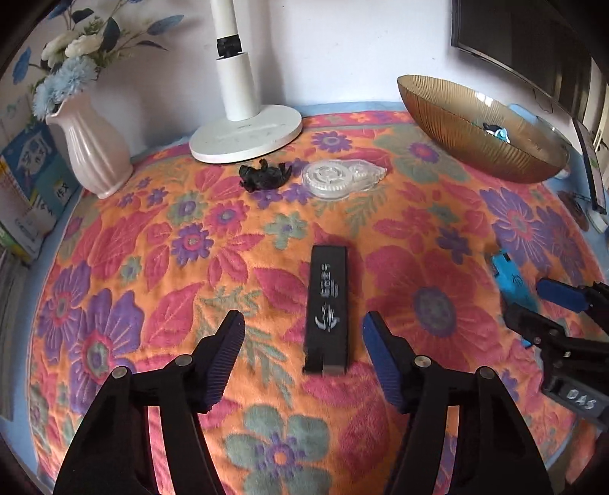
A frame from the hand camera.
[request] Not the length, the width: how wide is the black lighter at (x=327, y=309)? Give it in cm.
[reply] 2.3
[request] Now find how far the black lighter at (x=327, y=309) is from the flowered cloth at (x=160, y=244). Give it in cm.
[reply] 15.7
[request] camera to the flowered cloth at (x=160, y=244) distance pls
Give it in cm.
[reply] 18.2
